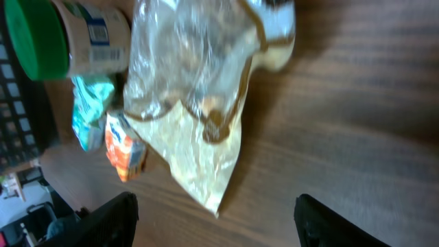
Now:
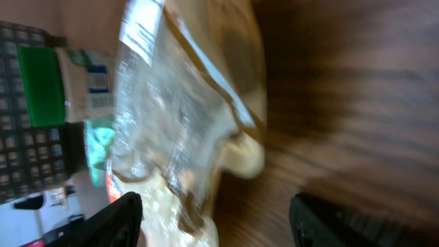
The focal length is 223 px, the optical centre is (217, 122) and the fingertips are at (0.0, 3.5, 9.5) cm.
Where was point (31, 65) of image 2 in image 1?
[32, 14]
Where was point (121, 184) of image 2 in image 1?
[135, 125]
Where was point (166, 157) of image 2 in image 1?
[188, 89]
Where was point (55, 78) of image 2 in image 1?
[59, 29]
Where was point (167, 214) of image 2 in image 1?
[190, 135]
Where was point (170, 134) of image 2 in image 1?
[193, 67]
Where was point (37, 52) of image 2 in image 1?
[37, 2]
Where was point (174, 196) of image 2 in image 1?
[196, 121]
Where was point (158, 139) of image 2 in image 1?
[178, 75]
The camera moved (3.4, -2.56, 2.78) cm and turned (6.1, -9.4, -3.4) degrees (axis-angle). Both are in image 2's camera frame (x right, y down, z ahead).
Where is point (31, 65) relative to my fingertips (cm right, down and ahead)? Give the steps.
Same point in image 1: (32, 14)
Lens distortion: small
Corrected for the turn = (32, 14) rotated by (-6.1, 9.4, 3.4) degrees = (98, 43)
Parallax in x = 98 − 31 = 67 px
Pixels from centre = 98 − 217 = -119 px
Depth = (focal length × move right − pixels from centre × move ahead) / parallax = (223 × 3.4 − (-119) × 2.78) / 67 = (758.2 − (-330.82)) / 67 = 1089.02 / 67 = 16.3 cm
Right of the camera = (x − centre x) × depth / focal length = (31 − 217) × 16.3 / 223 = -13.6 cm
Down from the camera = (y − centre y) × depth / focal length = (65 − 122) × 16.3 / 223 = -4.2 cm
From the fingertips = (right, down, depth) − fingertips = (-13.6, -4.2, 16.3) − (0.0, 3.5, 9.5) = (-13.6, -7.7, 6.8) cm
Between the fingers? no
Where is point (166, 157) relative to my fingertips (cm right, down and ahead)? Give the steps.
Same point in image 1: (188, 89)
Lens distortion: small
Corrected for the turn = (188, 89) rotated by (-6.1, 9.4, 3.4) degrees = (226, 113)
Parallax in x = 226 − 166 = 60 px
Pixels from centre = 226 − 217 = 9 px
Depth = (focal length × move right − pixels from centre × move ahead) / parallax = (223 × 3.4 − 9 × 2.78) / 60 = (758.2 − 25.02) / 60 = 733.18 / 60 = 12.2 cm
Right of the camera = (x − centre x) × depth / focal length = (166 − 217) × 12.2 / 223 = -2.8 cm
Down from the camera = (y − centre y) × depth / focal length = (157 − 122) × 12.2 / 223 = 1.9 cm
From the fingertips = (right, down, depth) − fingertips = (-2.8, 1.9, 12.2) − (0.0, 3.5, 9.5) = (-2.8, -1.6, 2.7) cm
Between the fingers? no
